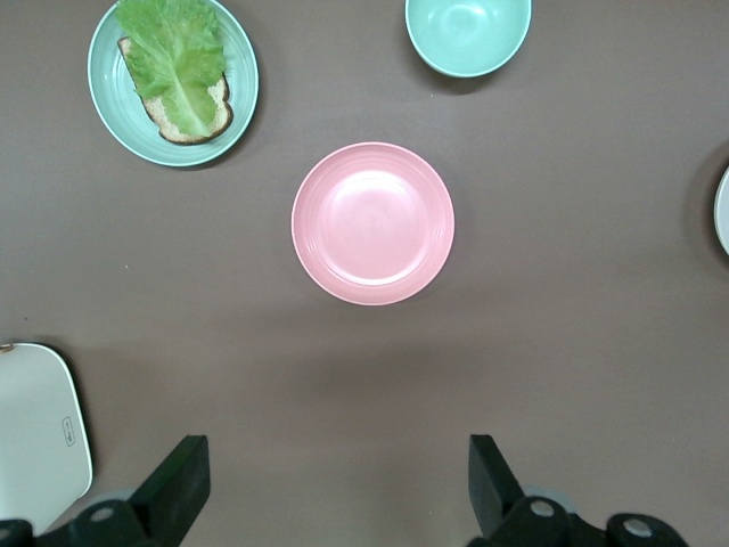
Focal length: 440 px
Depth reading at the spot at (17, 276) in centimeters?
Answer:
About 57.9 cm
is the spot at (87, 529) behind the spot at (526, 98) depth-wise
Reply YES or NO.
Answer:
NO
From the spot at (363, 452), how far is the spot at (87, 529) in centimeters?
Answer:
About 55.0 cm
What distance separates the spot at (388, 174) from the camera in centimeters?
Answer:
About 54.6 cm
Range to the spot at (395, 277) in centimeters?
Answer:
About 56.7 cm
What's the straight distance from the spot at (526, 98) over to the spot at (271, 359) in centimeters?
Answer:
About 46.3 cm
